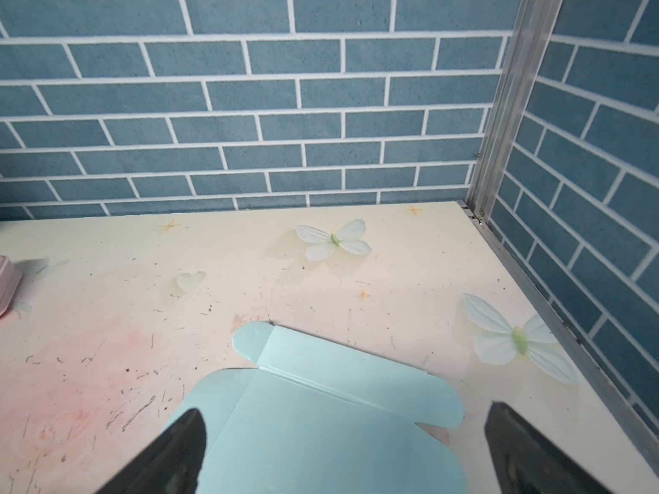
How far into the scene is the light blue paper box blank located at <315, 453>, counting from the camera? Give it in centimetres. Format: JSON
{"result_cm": 20.6}
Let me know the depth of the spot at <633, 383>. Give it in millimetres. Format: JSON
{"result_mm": 260}
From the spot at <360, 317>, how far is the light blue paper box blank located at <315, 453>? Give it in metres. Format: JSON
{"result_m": 0.126}
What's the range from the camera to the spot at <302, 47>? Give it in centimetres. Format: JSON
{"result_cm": 38.6}
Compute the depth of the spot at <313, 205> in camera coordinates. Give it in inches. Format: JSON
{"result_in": 20.3}
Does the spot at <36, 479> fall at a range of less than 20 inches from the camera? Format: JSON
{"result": true}
